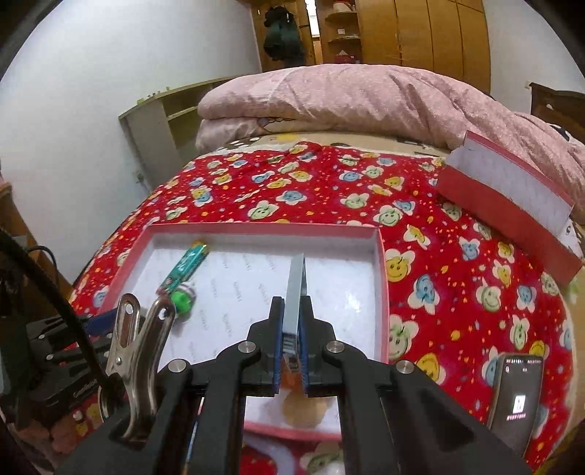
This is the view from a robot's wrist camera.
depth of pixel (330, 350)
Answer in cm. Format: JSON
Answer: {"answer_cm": 7.6}
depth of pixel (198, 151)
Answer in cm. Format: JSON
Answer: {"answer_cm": 74.5}
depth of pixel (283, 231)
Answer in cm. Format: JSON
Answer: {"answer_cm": 22.1}
